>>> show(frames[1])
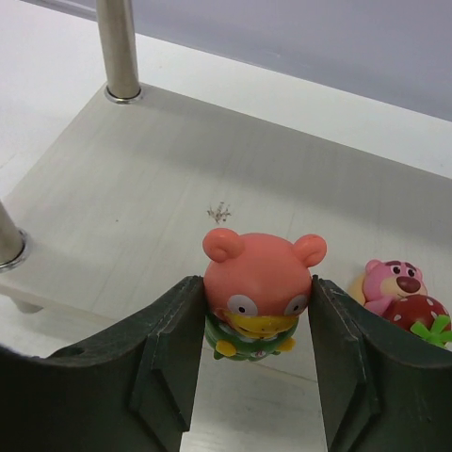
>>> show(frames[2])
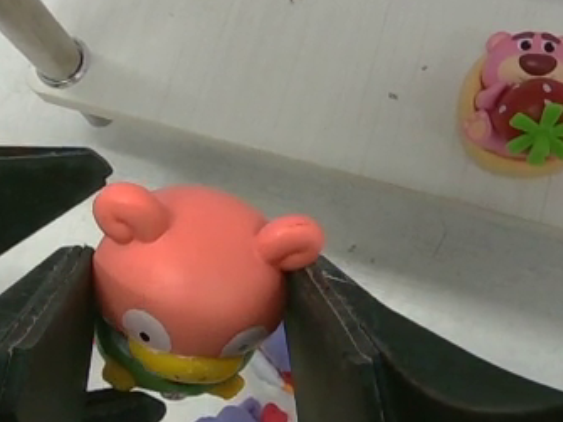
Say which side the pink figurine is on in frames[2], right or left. left
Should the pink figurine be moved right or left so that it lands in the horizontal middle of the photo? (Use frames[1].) left
